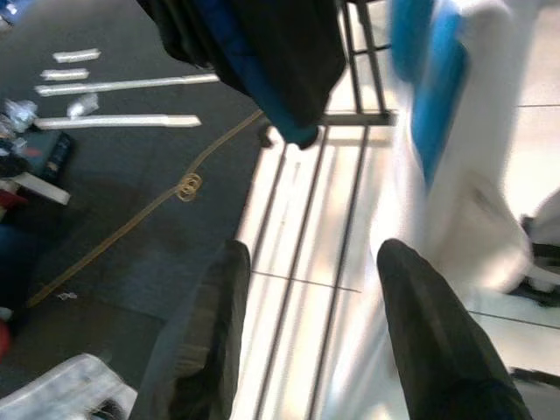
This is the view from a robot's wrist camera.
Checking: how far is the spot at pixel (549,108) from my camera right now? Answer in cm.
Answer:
83.6 cm
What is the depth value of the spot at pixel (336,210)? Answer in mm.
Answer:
899 mm
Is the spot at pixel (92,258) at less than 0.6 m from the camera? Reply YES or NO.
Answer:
NO
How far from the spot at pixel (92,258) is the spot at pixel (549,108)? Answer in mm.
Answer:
1309 mm
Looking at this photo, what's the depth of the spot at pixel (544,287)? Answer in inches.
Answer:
24.5 in
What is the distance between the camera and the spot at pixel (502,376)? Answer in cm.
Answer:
6.3 cm
